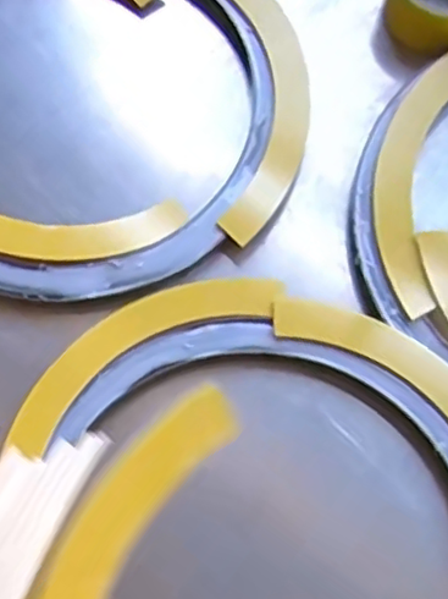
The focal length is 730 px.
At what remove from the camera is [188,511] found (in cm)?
49.1

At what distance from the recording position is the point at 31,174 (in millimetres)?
588

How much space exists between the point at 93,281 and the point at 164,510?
173mm

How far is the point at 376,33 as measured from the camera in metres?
0.640

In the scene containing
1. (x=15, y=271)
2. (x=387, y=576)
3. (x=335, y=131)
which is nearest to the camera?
(x=387, y=576)

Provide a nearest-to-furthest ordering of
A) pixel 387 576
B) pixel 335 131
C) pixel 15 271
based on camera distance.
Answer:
pixel 387 576
pixel 15 271
pixel 335 131

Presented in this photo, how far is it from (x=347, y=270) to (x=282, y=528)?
0.200 meters

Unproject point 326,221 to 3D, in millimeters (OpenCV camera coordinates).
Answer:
(79, -59, 579)

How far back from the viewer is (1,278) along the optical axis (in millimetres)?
535

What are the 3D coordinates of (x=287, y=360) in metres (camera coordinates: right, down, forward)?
(0.045, 0.044, 0.526)

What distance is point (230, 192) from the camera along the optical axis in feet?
1.837

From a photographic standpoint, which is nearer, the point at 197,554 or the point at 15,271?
the point at 197,554

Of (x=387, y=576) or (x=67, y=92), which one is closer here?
(x=387, y=576)

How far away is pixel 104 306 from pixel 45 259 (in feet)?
0.191

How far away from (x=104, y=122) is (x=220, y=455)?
28.4cm

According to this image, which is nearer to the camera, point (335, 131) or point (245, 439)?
point (245, 439)

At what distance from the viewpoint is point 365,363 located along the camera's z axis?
51.6 cm

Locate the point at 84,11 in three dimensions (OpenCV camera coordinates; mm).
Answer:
(-117, -239, 630)

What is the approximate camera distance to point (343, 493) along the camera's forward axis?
0.494 metres

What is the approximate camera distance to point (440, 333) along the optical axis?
20.72 inches

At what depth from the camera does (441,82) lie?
0.583 meters

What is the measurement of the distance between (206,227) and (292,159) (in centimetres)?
8.9

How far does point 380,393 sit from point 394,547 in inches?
4.12
